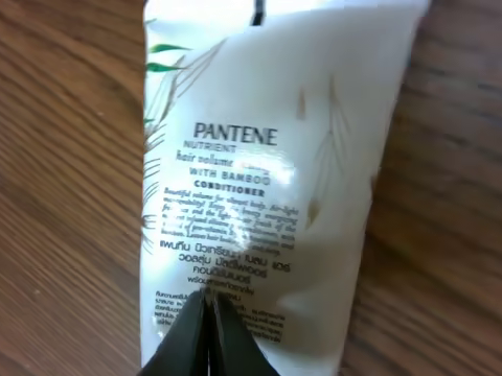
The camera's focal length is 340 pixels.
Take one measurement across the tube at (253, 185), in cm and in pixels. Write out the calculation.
Actual size: about 6.5 cm
Endpoints: (144, 184), (372, 188)
Size in pixels = sqrt((372 - 144)^2 + (188 - 184)^2) = 228 px
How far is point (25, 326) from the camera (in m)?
0.177
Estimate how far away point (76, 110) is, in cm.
13.5
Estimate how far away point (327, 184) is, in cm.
9.1
